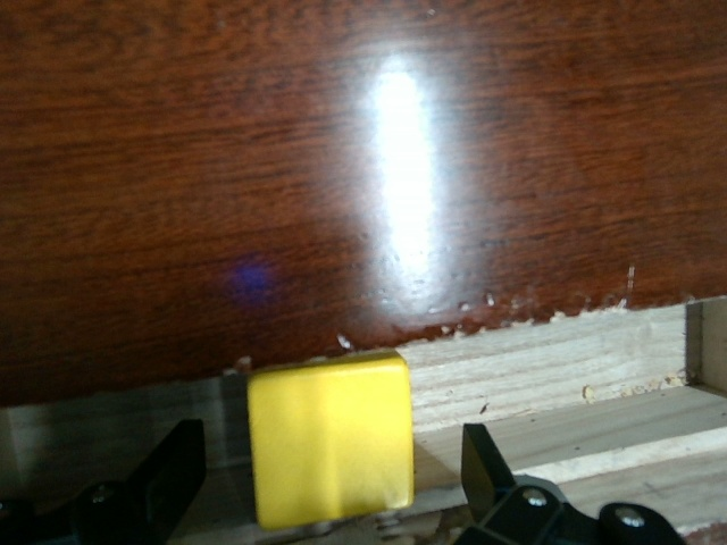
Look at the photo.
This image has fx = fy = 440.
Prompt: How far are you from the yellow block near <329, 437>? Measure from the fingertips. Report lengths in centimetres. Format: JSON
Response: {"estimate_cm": 3.2}

